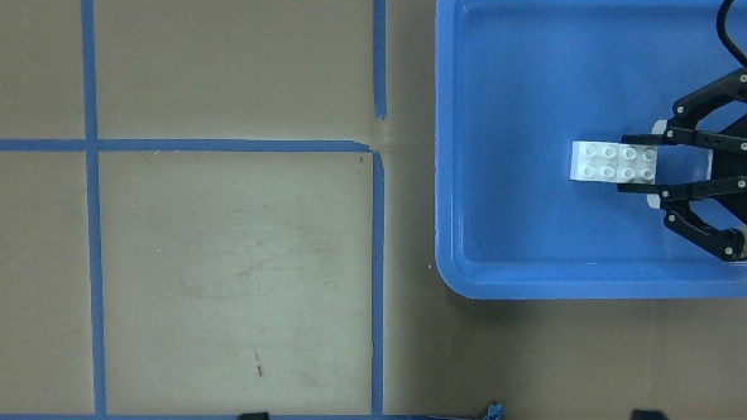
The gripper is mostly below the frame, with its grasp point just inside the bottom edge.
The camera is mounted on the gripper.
How far is the tray near x=446, y=153 from my fingertips? Tell me briefly.

Estimated at 32.1cm.

